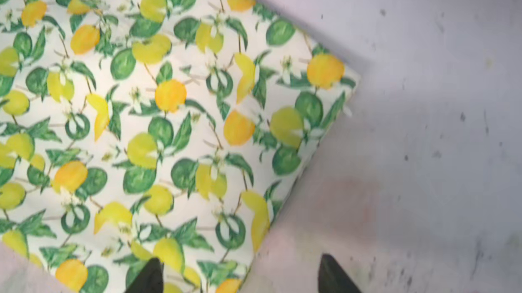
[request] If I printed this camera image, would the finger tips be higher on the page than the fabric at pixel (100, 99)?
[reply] No
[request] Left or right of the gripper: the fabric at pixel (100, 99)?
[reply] Left
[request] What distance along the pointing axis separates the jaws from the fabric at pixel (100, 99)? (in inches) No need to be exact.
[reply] ~5in
